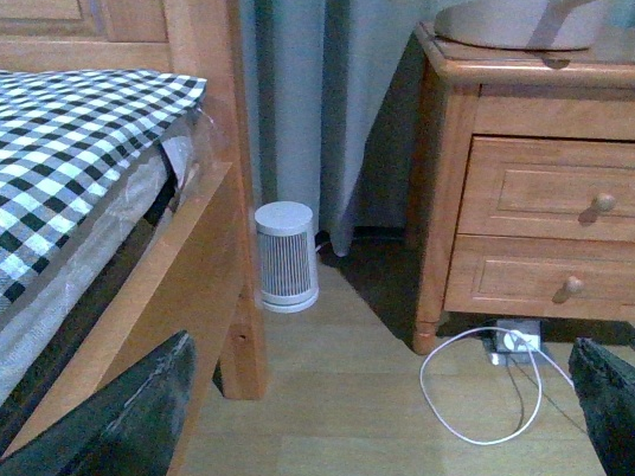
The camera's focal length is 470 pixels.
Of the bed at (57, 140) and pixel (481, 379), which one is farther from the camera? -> Pixel (481, 379).
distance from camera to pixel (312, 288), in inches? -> 38.3 in.
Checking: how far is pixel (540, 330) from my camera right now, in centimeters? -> 87.1 cm.
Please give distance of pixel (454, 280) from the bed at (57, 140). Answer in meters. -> 0.584 m.
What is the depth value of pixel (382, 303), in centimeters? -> 99.0 cm.
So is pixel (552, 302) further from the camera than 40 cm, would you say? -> Yes.
